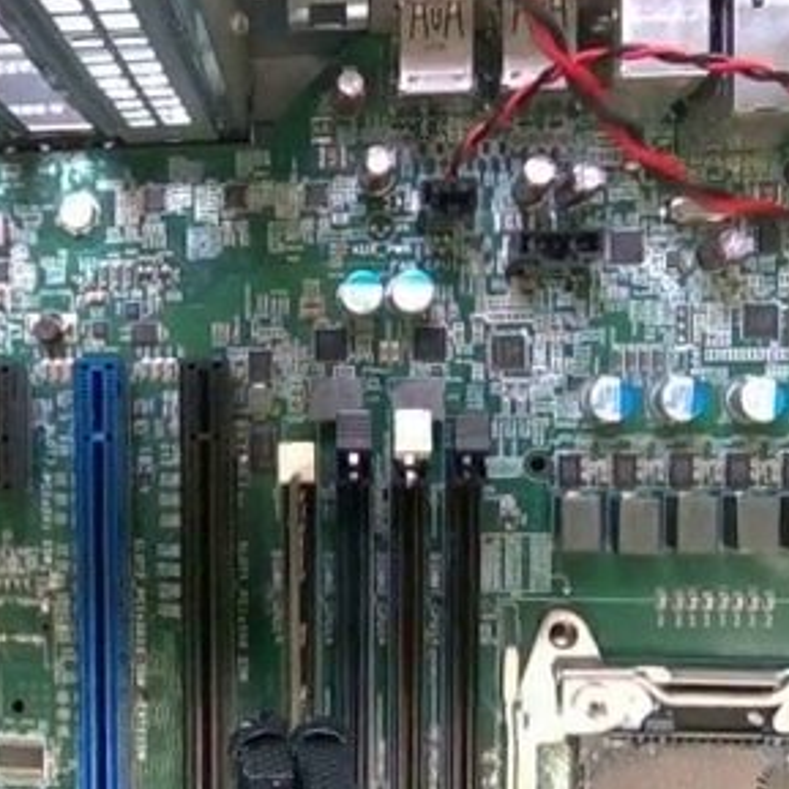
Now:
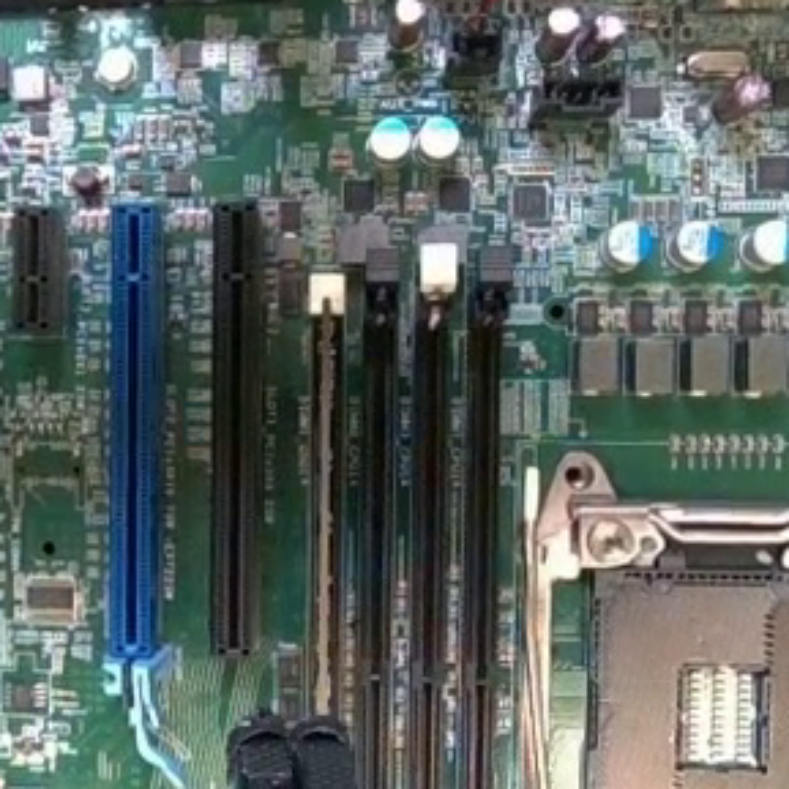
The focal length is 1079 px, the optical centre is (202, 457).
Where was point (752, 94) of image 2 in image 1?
[736, 247]
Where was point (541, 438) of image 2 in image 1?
[523, 595]
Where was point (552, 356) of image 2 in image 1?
[534, 510]
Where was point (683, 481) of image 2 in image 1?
[671, 640]
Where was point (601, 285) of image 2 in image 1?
[584, 436]
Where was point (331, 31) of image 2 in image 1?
[300, 173]
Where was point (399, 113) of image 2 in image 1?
[371, 260]
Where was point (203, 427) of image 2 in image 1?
[173, 583]
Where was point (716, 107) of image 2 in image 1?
[700, 253]
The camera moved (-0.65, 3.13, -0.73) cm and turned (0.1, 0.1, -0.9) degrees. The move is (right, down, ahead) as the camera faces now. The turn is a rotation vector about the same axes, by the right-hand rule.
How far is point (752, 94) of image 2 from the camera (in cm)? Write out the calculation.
Match in image 1: (736, 247)
Lens distortion: small
With the camera's turn undone = (736, 247) rotated by (-0.1, -0.1, 0.9) degrees = (737, 258)
Parallax in y = 258 - 94 = 164 px
Pixels from centre = 258 - 457 = -199 px
Depth = (focal length * move down - pixels from centre * move ahead) / parallax = (1079 * 3.13 - (-199) * (-0.73)) / 164 = (3377.27 - 145.27) / 164 = 3232 / 164 = 19.7 cm
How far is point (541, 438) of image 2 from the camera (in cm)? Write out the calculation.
Match in image 1: (523, 595)
Lens distortion: small
With the camera's turn undone = (523, 595) rotated by (-0.1, -0.1, 0.9) degrees = (519, 602)
Parallax in y = 602 - 438 = 164 px
Pixels from centre = 602 - 457 = 145 px
Depth = (focal length * move down - pixels from centre * move ahead) / parallax = (1079 * 3.13 - 145 * (-0.73)) / 164 = (3377.27 - (-105.85)) / 164 = 3483.12 / 164 = 21.2 cm
